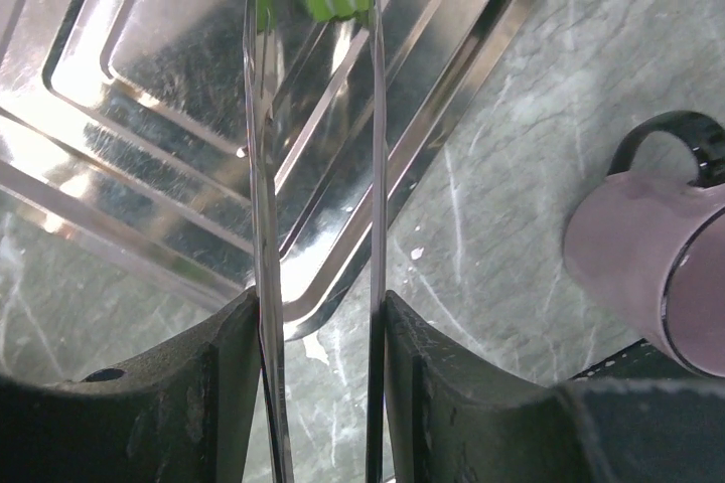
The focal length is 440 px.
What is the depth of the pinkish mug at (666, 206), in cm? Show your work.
Actual size ≈ 10.4 cm
Endpoints: (666, 114), (666, 353)
Size in the image = 353 - 114 = 239 px
Depth = focal length * actual size / size in the image = 440 * 10.4 / 239 = 19.1 cm
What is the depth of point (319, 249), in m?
0.255
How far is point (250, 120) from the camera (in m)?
0.233
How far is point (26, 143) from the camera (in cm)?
23.0
